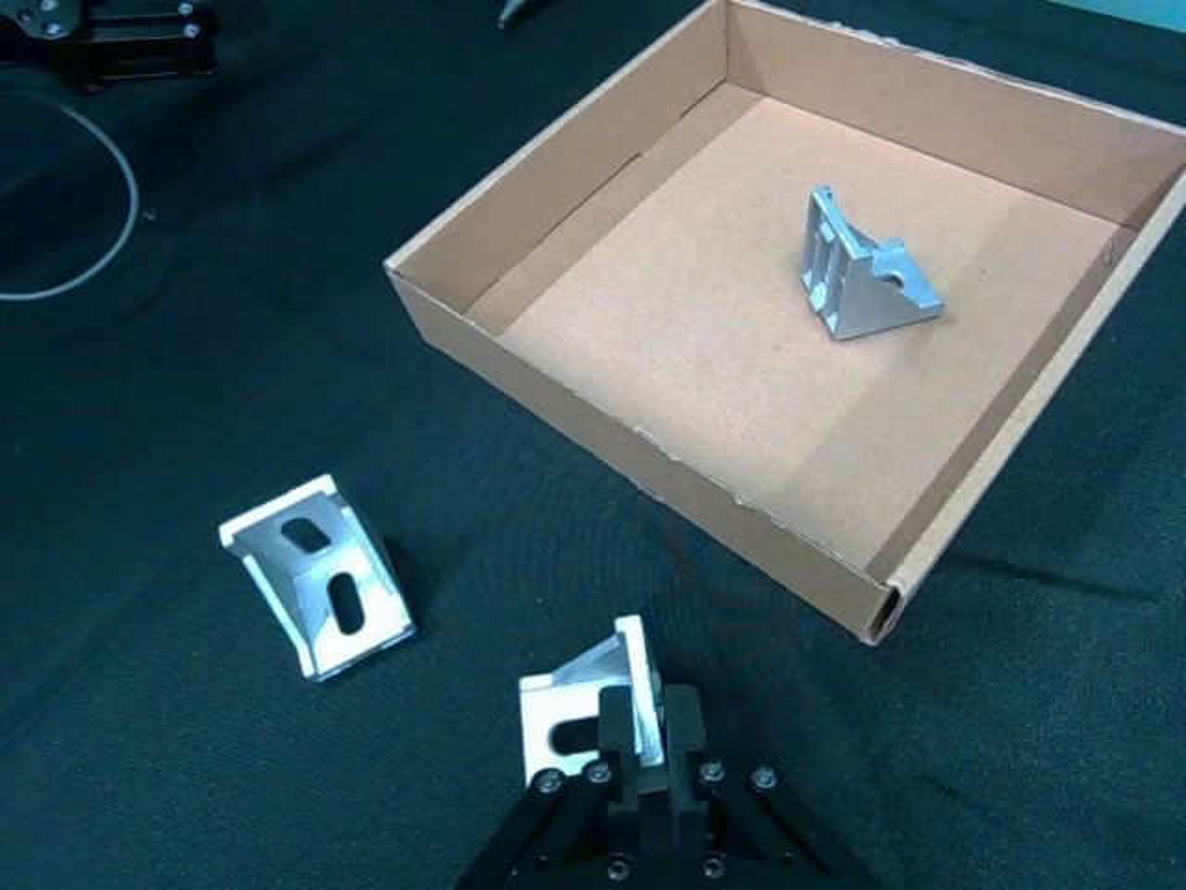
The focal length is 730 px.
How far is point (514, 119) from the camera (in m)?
0.36
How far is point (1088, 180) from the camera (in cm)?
27.2
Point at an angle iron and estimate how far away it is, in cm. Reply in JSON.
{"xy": [325, 577], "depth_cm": 23.1}
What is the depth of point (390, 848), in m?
0.20
